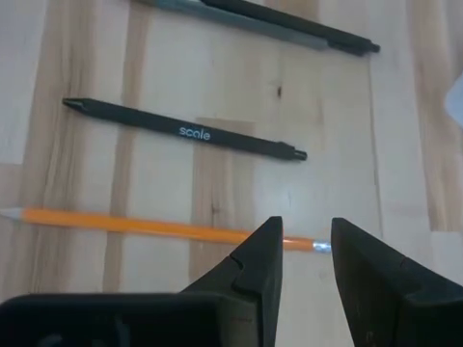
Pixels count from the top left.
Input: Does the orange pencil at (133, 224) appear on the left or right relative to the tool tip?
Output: left
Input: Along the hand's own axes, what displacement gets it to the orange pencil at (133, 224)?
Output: left 3.5 inches / down 1.1 inches / forward 2.1 inches
